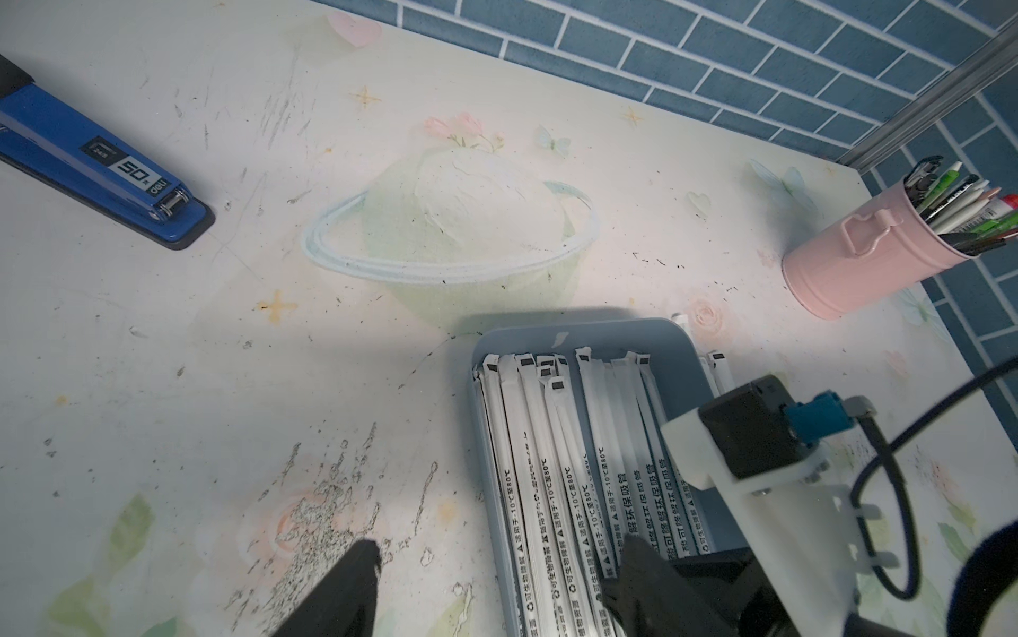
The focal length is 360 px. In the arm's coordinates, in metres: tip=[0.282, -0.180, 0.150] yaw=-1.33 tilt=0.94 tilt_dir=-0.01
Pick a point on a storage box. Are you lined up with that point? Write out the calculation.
Storage box: at (551, 333)
Spot straight below the gripper: (423, 529)
Error right in the image ≈ 0.078 m
Error up in the image ≈ 0.119 m
Image right, in the arm's axes = (cos(yaw), sin(yaw)) = (cos(-1.33), sin(-1.33)) = (0.238, -0.971)
Image up, in the arm's axes = (-sin(yaw), cos(yaw)) = (0.971, 0.238)
Move = error right × image right + error up × image up = 0.078 × (0.238, -0.971) + 0.119 × (0.971, 0.238) = (0.134, -0.047) m
Target = tip + move = (0.282, -0.180) + (0.134, -0.047) = (0.416, -0.227) m
Distance to move = √(0.134² + (-0.047)²) = 0.142 m
Lined up (within 0.02 m)? 0.142 ≥ 0.02, so no
